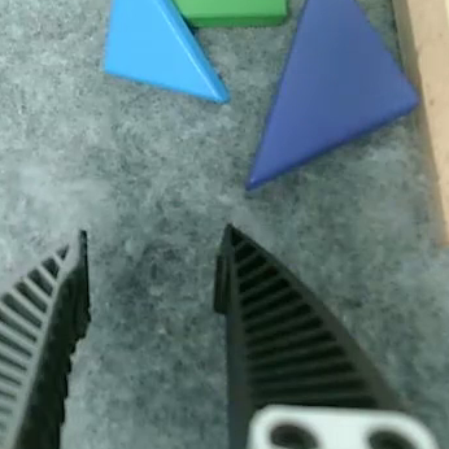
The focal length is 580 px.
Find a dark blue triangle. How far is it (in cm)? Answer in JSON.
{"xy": [332, 82], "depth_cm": 14.9}
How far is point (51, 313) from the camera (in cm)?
10.3
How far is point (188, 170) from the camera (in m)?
0.153
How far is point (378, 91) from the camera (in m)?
0.147
